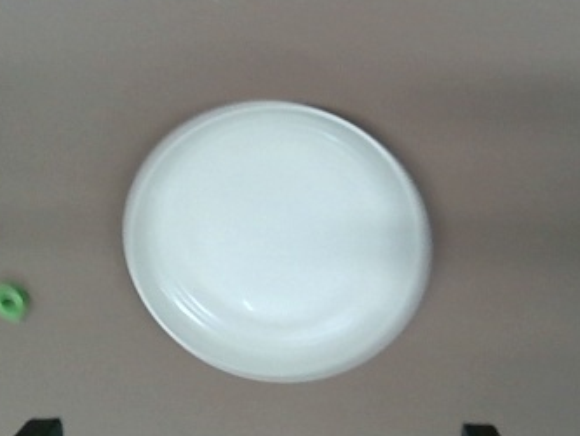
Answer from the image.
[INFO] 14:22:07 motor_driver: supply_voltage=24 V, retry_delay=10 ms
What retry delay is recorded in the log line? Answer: 10 ms
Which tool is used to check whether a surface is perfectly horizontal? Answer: A spirit level
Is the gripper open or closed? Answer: The gripper is open.
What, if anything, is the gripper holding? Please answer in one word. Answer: Nothing
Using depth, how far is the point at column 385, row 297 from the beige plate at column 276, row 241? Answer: Roughly 3.4 in.
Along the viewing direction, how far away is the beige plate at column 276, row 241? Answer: Roughly 18.5 in.
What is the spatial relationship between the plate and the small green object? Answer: The small green object is to the left of the plate.
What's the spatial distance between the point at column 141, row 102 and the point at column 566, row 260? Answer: Roughly 12.2 in.
